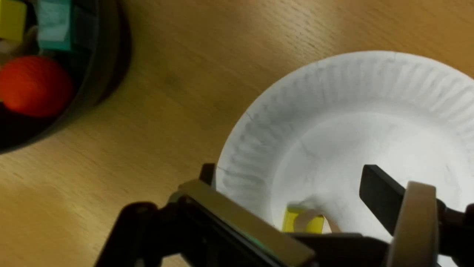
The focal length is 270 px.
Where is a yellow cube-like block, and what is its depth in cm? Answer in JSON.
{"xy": [17, 11], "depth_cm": 19.6}
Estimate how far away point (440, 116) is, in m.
0.19
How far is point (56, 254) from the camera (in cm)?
24.3
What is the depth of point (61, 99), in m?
0.20
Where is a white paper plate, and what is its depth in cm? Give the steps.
Position in the image: (374, 106)
Endpoints: (340, 227), (360, 52)
Span in pixels = √((360 - 340)² + (227 - 52)²) = 176 px
Actual span ≈ 13.4 cm
Distance from the camera = focal length × actual span / span in pixels = 270 × 13.4 / 176 = 20.6 cm
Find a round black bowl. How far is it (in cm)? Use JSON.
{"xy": [25, 129], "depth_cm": 19.4}
